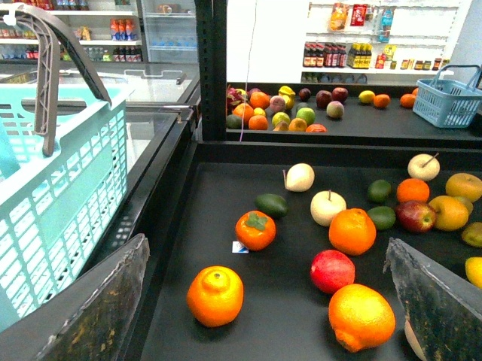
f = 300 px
Report fingertip-to-knobbly orange citrus near (361, 317) range.
42.2 cm

What's the camera's distance to the light teal basket near (53, 195)?
28.7 cm

Tell me whether the light teal basket near (53, 195) is left or right of the end effector.
left

